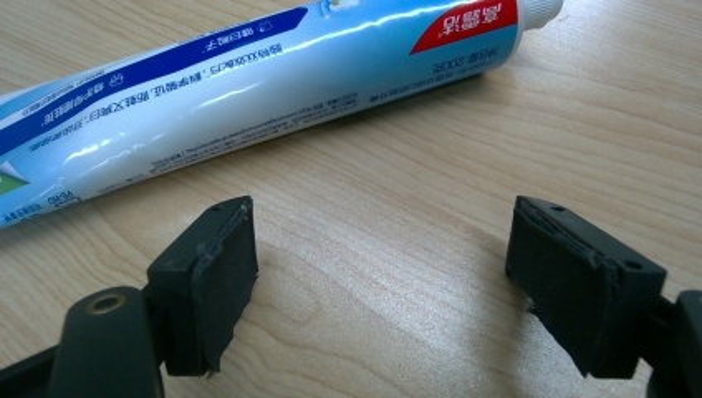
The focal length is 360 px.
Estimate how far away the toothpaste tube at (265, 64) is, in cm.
11.3
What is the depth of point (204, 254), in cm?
6.6
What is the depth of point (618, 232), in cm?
11.2
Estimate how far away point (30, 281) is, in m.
0.106
